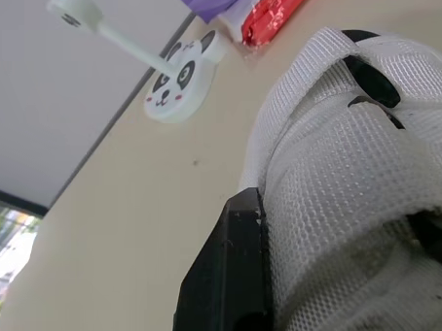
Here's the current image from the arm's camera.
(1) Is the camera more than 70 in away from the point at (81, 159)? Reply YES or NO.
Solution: NO.
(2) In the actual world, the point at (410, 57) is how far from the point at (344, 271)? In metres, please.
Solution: 0.069 m.
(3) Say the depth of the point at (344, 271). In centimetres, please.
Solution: 5.8 cm.
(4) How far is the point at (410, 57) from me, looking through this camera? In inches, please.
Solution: 3.9 in.
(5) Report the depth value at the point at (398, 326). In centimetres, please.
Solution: 5.3 cm.
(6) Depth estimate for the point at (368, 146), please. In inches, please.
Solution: 2.4 in.
